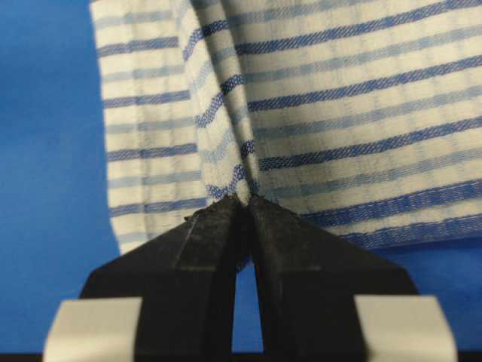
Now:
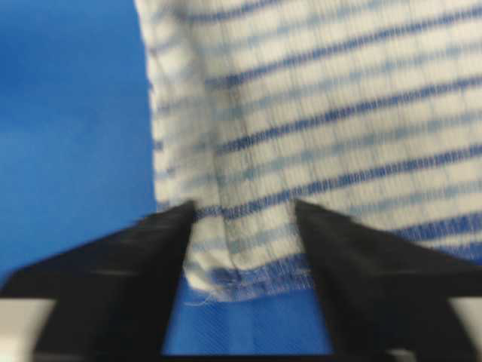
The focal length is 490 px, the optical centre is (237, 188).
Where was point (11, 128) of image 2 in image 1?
out of view
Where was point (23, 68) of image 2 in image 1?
out of view
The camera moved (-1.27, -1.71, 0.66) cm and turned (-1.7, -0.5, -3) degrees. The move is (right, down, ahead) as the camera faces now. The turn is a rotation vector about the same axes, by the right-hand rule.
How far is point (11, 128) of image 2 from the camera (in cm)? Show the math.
Same point in image 1: out of view, so can't triangulate
Depth ≈ 23.9 cm
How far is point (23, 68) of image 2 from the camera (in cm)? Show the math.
Same point in image 1: out of view, so can't triangulate
Depth ≈ 24.0 cm
